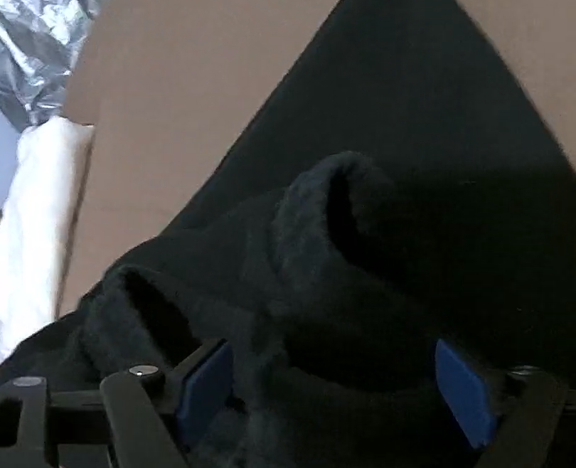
### What distance separates the surface at <551, 290> from the camera?
A. 71 mm
B. 613 mm
C. 145 mm
D. 298 mm
C.

### Would you say the surface at <545, 53> lies more than 400 mm from where the camera is?
A. No
B. Yes
A.

### Compare the depth of the surface at <173, 459> and the surface at <291, 1>. Which is farther?
A. the surface at <291, 1>
B. the surface at <173, 459>
A.

### Distance from camera to the surface at <412, 149>: does it exceed 90 mm?
A. Yes
B. No
A.

### So how far away from us is the surface at <56, 251> in this picture?
A. 566 mm
B. 117 mm
C. 258 mm
D. 53 mm
A.

### Let me know the depth of the surface at <23, 279>.
A. 1119 mm
B. 609 mm
B.

